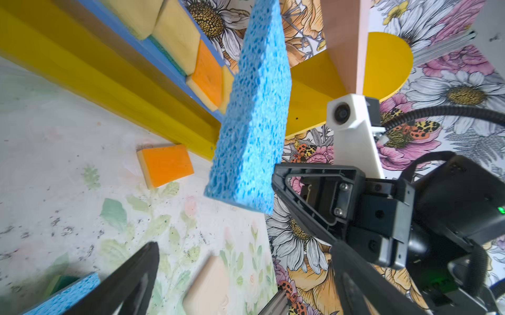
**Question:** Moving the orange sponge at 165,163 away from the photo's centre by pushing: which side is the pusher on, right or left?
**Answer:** right

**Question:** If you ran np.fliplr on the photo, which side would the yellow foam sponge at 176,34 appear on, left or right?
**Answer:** right

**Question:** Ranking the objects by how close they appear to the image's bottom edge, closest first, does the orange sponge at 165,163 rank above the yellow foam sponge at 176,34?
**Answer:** yes

